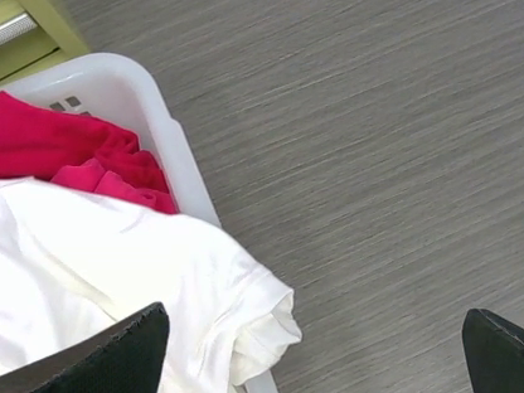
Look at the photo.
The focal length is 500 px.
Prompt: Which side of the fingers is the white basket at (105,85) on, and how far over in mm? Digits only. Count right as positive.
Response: -131

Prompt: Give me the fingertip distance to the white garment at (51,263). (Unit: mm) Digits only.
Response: 164

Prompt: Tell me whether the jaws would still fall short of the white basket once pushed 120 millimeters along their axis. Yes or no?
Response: yes

